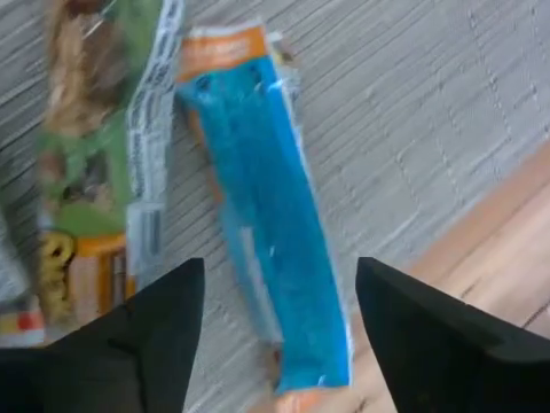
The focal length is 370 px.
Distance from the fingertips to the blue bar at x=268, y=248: 1.7cm.
